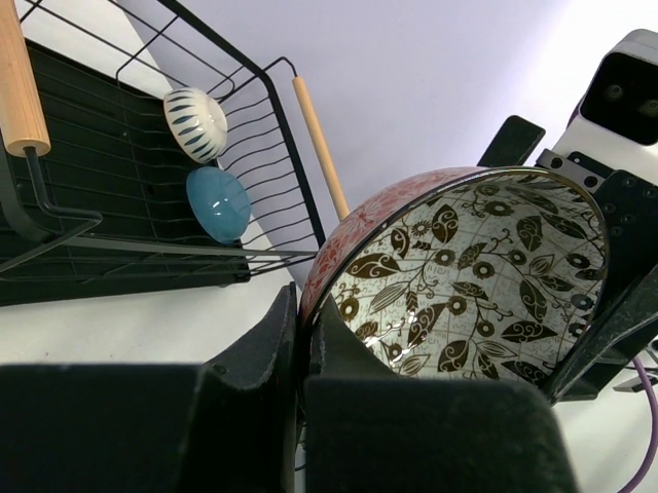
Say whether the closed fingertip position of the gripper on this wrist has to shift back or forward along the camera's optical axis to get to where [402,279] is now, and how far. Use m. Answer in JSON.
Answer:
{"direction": "forward", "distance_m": 0.025}

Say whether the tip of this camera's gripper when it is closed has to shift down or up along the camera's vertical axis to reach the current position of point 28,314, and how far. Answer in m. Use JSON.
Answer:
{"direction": "down", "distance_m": 0.045}

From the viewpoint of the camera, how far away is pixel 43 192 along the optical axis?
0.193 meters

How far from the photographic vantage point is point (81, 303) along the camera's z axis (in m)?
0.431

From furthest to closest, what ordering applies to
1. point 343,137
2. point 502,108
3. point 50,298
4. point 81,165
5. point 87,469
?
point 343,137 → point 502,108 → point 81,165 → point 50,298 → point 87,469

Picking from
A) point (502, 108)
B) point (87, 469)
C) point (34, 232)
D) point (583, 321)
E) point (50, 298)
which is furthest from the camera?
point (502, 108)

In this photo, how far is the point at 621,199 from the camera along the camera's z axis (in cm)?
19.9

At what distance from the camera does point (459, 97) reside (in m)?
0.689

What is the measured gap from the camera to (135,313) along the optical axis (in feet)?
1.593

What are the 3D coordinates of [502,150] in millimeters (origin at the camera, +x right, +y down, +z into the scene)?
(95, -53, 217)

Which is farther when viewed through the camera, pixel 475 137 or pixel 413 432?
pixel 475 137

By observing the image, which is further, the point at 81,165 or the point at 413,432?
the point at 81,165

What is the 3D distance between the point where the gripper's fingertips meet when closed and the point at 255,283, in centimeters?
60.2

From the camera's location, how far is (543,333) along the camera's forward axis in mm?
170

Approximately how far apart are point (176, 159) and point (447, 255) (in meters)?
0.519

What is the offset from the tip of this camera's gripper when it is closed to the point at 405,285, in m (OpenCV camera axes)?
(0.040, -0.002, 0.027)

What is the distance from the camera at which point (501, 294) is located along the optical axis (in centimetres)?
17.7

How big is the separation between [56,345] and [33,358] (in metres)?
0.024

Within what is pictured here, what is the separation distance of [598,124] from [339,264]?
0.188 metres

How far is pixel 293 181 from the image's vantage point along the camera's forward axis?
2.517ft

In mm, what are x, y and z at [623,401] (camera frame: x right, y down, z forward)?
(483, 248, 649)

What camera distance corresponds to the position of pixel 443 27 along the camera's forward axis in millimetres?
645

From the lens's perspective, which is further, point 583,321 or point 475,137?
point 475,137

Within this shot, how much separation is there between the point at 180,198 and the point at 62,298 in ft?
0.739

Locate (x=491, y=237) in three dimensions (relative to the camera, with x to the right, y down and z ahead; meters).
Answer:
(0.069, -0.005, 0.169)

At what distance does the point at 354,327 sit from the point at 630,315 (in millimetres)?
116

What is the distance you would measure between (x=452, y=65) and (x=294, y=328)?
0.687m
